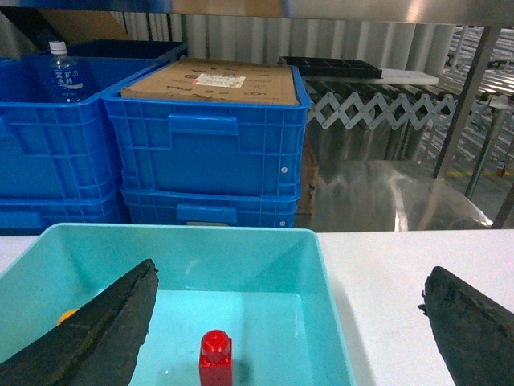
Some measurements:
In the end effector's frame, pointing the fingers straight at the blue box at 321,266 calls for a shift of 0.050 m right and 0.154 m down.
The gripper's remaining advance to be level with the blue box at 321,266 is 0.177 m.
